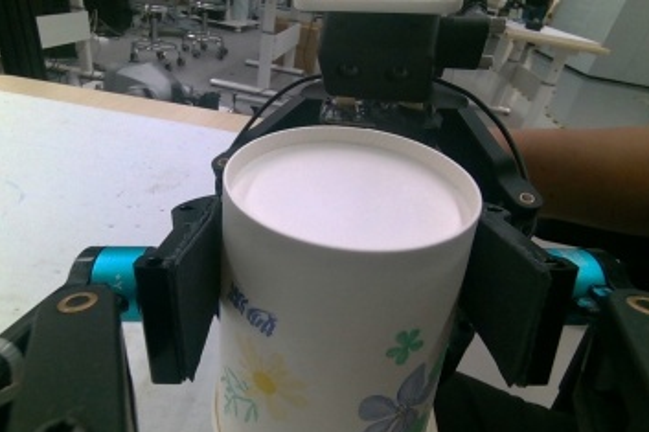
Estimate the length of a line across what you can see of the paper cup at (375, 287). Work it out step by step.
Real span ≈ 4.8 cm
Edges: (232, 281), (456, 291)
Span in the image = √((456 - 232)² + (291 - 281)²) = 224 px
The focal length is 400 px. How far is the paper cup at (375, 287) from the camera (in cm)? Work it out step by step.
Depth = focal length × real span / span in the image = 400 × 4.8 / 224 = 8.6 cm
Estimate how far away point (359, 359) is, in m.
0.080
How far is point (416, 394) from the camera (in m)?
0.090
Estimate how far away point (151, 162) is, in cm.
39.9
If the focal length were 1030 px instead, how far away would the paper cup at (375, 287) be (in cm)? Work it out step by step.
Depth = focal length × real span / span in the image = 1030 × 4.8 / 224 = 22.1 cm
